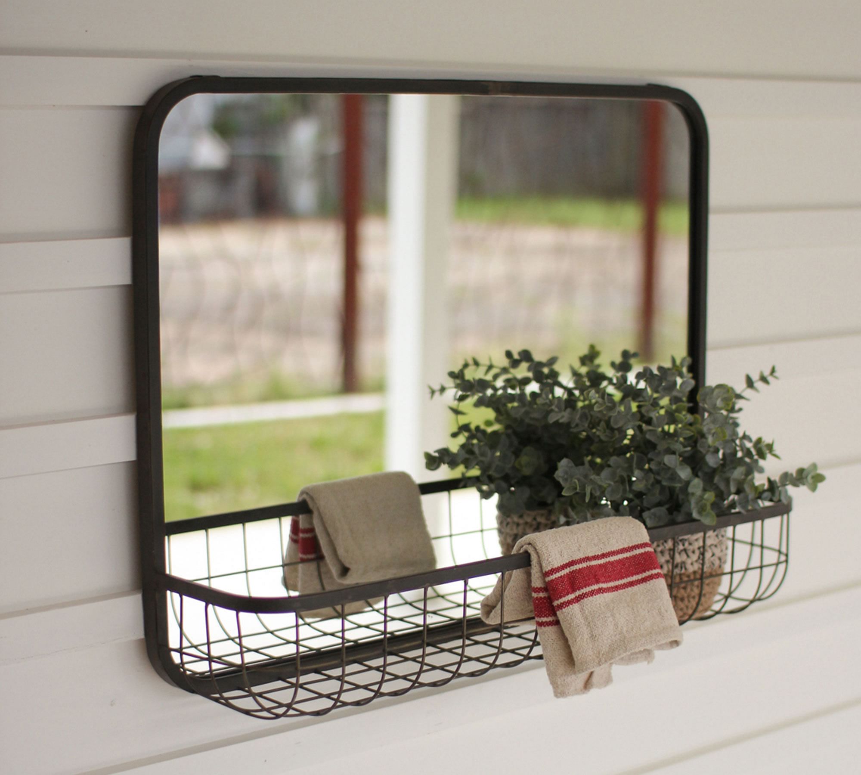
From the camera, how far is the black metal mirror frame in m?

about 1.29 metres

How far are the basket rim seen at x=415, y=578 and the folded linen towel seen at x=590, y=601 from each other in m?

about 0.16 metres

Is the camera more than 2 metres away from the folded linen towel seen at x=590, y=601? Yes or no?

no

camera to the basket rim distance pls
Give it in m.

about 1.30 metres

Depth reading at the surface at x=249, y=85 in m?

about 1.33 metres

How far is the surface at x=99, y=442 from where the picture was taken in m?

about 1.31 metres

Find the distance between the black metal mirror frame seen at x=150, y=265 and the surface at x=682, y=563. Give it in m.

about 0.59 metres

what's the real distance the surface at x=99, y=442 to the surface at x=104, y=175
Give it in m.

about 0.23 metres

